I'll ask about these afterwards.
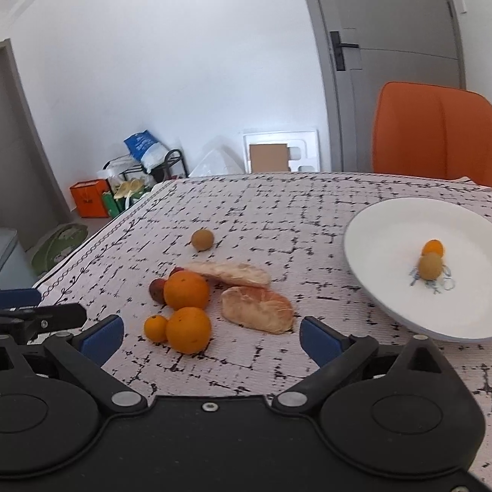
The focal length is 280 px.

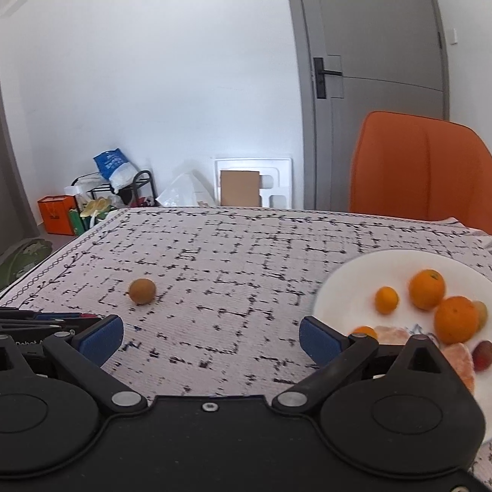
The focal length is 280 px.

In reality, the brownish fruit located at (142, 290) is 2.9 centimetres wide.
